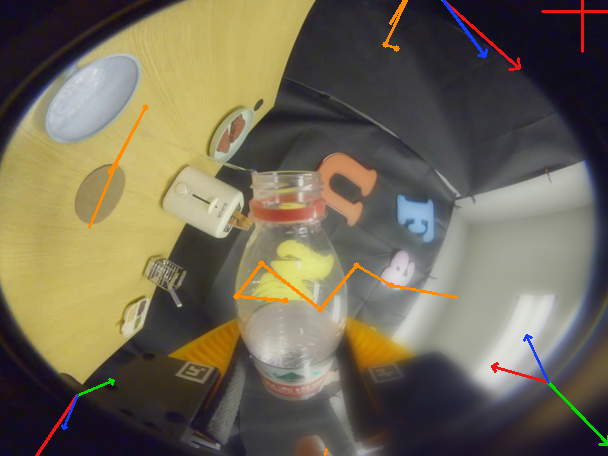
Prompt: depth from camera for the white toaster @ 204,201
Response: Around 40.2cm.

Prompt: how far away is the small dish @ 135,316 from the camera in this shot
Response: Around 41.9cm.

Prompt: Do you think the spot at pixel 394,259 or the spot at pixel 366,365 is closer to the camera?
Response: The spot at pixel 366,365.

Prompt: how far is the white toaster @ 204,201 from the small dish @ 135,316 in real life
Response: Around 48.0cm.

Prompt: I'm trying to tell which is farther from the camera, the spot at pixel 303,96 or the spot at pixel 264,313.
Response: The spot at pixel 303,96.

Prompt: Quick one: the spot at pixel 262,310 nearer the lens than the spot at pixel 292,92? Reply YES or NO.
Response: YES.

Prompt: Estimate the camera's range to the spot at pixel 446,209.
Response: Around 141.3cm.

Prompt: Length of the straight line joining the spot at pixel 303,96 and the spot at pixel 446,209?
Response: Around 141.6cm.

